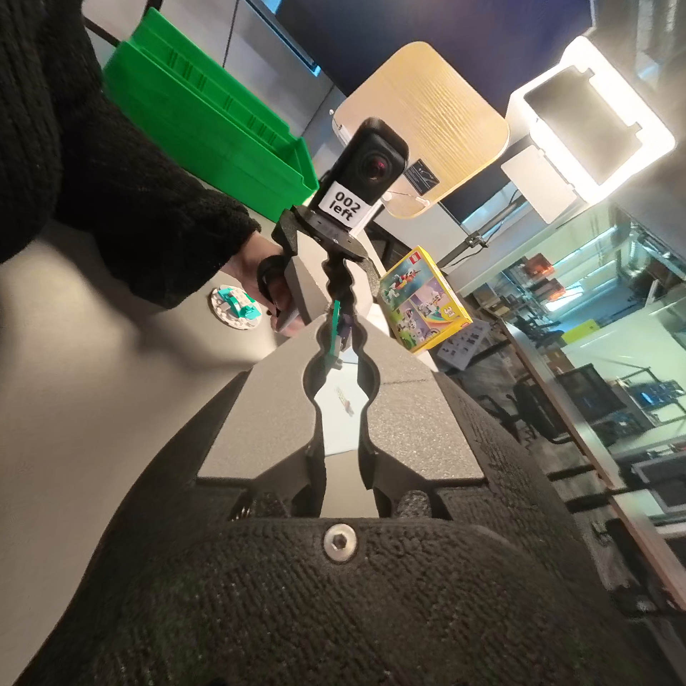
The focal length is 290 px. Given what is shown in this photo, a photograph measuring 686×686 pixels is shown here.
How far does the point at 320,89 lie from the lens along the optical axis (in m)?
2.44

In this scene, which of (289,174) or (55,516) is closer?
(55,516)

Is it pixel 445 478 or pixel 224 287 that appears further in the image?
pixel 224 287

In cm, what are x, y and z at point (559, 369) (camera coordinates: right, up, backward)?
(369.6, -46.0, -490.9)

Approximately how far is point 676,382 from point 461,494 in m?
6.67

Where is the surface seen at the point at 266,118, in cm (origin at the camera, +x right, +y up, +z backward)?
(-15.0, 44.1, -56.4)

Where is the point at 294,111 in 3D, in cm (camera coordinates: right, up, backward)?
(-41.8, 201.8, -250.6)

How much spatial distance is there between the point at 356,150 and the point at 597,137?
43.5 centimetres

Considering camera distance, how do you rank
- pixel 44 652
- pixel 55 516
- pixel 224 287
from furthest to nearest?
1. pixel 224 287
2. pixel 55 516
3. pixel 44 652

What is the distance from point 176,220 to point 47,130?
0.304 ft

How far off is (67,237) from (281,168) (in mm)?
303

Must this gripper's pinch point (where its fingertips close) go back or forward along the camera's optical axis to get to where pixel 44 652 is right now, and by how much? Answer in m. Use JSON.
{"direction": "back", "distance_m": 0.111}

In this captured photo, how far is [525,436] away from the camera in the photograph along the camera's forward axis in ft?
9.37

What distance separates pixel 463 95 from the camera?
529mm

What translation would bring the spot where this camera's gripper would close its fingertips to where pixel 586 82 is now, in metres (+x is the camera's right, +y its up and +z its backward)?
(0.348, 0.358, -0.257)

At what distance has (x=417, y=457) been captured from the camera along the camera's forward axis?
0.225ft

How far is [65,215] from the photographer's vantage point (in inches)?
10.24

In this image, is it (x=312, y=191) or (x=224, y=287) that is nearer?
(x=224, y=287)

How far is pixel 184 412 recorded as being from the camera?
9.71 inches

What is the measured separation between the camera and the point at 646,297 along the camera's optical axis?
16.134 feet

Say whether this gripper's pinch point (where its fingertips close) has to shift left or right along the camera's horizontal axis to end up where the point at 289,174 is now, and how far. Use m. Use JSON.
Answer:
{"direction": "left", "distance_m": 0.086}

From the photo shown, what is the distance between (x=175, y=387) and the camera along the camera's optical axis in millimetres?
253

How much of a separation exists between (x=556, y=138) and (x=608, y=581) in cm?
399.2

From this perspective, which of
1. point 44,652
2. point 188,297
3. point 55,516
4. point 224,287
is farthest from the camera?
point 224,287

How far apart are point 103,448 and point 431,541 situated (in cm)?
23.6

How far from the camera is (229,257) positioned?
0.899 feet

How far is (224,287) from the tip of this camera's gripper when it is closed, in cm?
25.2
